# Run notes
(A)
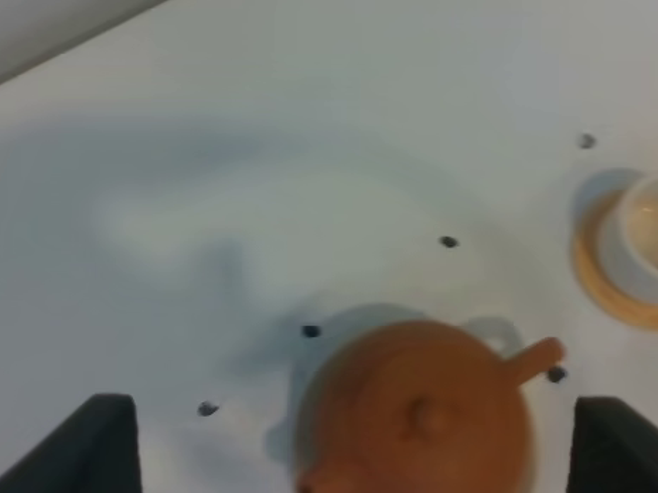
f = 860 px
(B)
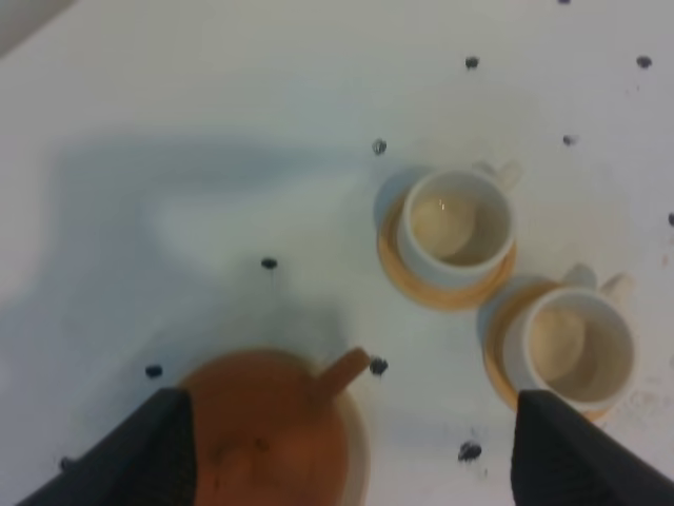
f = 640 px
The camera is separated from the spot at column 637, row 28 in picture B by 38 centimeters.
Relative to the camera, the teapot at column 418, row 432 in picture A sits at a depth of 32 centimeters.
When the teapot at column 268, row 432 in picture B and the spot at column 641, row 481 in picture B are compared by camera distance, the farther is the teapot at column 268, row 432 in picture B.
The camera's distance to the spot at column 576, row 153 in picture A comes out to 43 centimeters.
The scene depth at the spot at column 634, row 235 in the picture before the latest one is 41 centimeters.
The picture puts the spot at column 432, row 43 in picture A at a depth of 46 centimeters.
